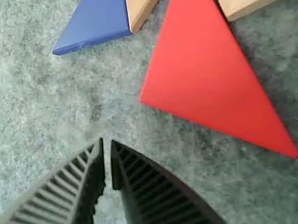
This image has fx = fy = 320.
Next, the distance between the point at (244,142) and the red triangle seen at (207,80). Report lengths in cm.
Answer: About 2.8 centimetres, straight-line.
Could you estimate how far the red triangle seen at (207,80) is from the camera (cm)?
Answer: The depth is 11.9 centimetres.
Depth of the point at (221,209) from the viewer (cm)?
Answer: 12.6 centimetres from the camera.
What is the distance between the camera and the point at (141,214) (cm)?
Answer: The point at (141,214) sits about 9.0 centimetres away.
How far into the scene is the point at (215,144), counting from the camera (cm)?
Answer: It's roughly 12.7 centimetres from the lens.
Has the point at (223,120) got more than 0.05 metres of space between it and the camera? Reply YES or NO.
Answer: YES.
